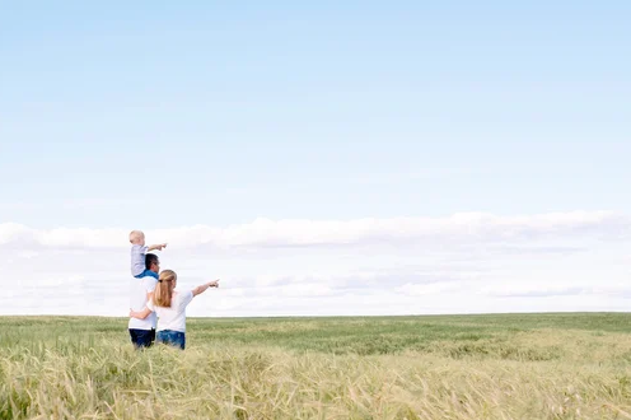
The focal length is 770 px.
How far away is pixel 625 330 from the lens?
86.1 ft

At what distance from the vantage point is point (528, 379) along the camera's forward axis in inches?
383

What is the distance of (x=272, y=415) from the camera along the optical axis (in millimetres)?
6341

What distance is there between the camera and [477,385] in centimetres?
822

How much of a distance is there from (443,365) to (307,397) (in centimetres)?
426

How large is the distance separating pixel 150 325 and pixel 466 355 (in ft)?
29.6

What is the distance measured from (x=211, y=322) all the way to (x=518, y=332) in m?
15.7

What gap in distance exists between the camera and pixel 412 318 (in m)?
41.8

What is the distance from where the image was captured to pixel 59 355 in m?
9.35

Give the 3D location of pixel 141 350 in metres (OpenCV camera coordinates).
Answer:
(-2.18, 1.77, 9.72)

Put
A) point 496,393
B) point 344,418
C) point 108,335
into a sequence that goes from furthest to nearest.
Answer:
point 108,335, point 496,393, point 344,418

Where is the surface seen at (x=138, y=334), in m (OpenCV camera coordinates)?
(-2.73, 1.91, 11.92)

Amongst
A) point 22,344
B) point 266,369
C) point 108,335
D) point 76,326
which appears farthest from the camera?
point 76,326

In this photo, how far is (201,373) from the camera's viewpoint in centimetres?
861

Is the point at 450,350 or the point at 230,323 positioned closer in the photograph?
the point at 450,350

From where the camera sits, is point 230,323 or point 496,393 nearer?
point 496,393

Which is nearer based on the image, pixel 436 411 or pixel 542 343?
pixel 436 411

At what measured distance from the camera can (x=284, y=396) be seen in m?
6.85

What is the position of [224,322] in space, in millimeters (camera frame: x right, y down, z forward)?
(-3954, 4900, 33644)

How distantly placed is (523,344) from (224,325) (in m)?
14.0

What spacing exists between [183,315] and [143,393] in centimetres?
417

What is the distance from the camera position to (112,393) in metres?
7.66

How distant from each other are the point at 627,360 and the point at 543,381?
10.3m
